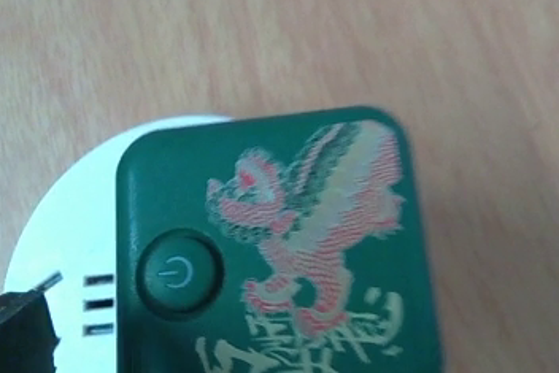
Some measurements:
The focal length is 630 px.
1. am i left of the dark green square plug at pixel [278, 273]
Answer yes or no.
no
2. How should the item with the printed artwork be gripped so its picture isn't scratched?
Gently, by its sides
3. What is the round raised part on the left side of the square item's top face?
A power button
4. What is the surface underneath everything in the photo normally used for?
It looks like a wooden tabletop, which is used for putting things on.
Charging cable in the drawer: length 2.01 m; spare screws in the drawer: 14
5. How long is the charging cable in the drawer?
2.01 m
